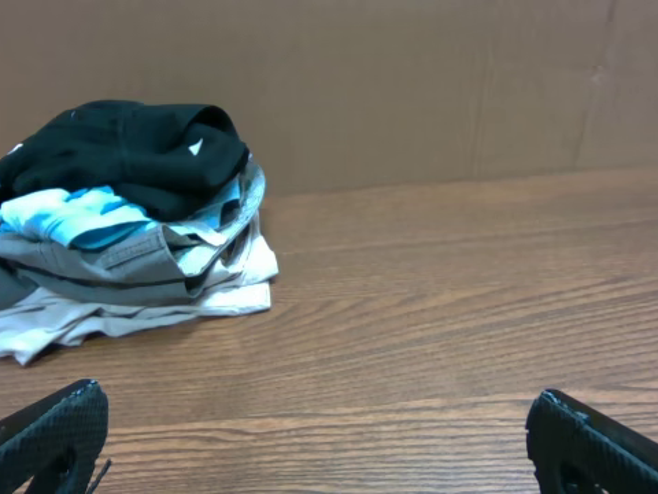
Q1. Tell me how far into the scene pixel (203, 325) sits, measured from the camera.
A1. 15.1 in.

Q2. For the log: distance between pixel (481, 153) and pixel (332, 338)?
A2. 14.9 in.

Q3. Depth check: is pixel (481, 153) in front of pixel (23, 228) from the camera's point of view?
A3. No.

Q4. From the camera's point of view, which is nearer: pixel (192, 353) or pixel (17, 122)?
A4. Pixel (192, 353).

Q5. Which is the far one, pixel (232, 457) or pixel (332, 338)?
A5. Pixel (332, 338).

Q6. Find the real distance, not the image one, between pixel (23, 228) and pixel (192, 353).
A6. 6.1 in.

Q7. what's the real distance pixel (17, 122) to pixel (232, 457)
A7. 19.9 in.

